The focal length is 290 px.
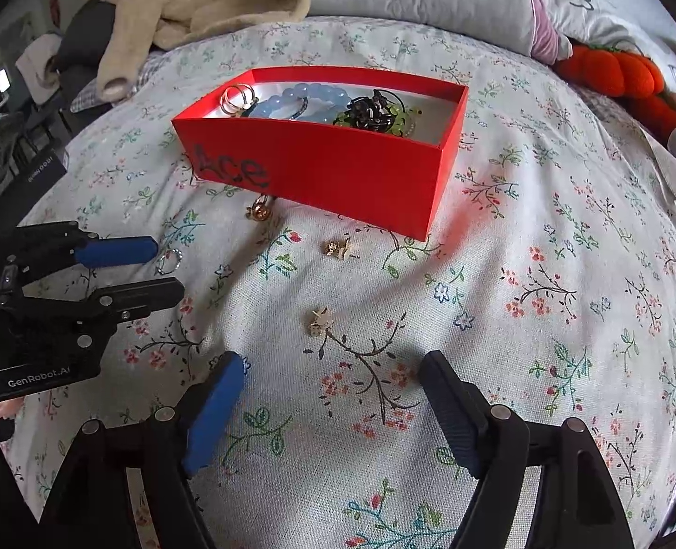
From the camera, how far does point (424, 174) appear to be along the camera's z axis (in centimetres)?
11.1

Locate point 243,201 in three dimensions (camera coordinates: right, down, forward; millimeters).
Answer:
(-63, -49, 178)

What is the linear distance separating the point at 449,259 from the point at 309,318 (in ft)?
0.246

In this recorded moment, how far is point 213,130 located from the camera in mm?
148

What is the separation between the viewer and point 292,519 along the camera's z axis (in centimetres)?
7.2

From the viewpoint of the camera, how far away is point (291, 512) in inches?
2.89

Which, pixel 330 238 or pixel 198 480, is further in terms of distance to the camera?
pixel 330 238

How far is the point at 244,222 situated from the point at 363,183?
8.0 cm

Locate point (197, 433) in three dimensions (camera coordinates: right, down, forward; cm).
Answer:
(-4.0, 4.5, 6.4)

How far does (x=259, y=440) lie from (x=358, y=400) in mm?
42

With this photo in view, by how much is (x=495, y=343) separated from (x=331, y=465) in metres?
0.088

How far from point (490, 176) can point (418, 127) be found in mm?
72

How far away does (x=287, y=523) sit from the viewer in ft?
0.231

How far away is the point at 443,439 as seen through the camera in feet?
0.299

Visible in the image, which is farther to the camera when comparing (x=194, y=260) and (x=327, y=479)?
(x=194, y=260)

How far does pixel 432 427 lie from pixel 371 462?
0.027m

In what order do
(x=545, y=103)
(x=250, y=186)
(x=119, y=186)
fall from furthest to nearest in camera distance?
(x=545, y=103)
(x=119, y=186)
(x=250, y=186)

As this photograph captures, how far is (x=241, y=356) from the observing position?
114 mm

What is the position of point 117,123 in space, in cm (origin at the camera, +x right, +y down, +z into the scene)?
(-33.6, -23.5, 29.4)

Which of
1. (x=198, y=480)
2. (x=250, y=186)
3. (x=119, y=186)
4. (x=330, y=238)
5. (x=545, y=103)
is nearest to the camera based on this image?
(x=198, y=480)

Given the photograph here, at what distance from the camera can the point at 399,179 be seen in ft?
0.392

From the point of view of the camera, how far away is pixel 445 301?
125 millimetres

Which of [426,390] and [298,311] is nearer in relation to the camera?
[426,390]
